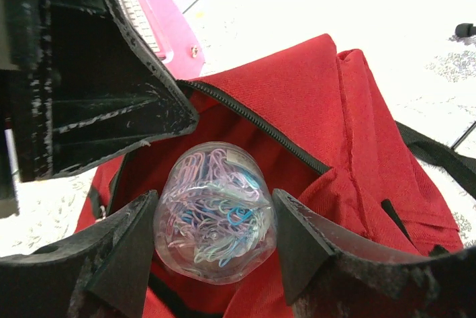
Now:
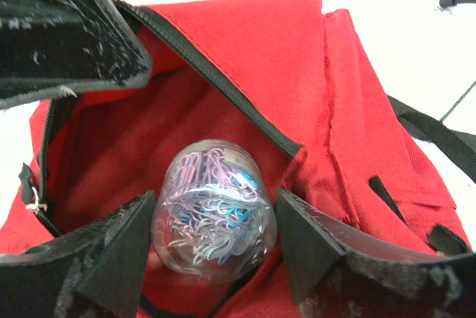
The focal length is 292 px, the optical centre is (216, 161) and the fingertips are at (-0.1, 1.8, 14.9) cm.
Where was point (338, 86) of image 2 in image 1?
[353, 120]
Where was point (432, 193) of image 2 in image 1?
[437, 215]
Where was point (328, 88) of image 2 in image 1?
[345, 122]
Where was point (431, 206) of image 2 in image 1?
[435, 227]
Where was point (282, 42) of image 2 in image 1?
[303, 87]
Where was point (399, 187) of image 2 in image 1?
[407, 209]
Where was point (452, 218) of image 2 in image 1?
[454, 239]
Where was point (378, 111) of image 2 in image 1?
[390, 142]
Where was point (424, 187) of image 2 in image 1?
[430, 210]
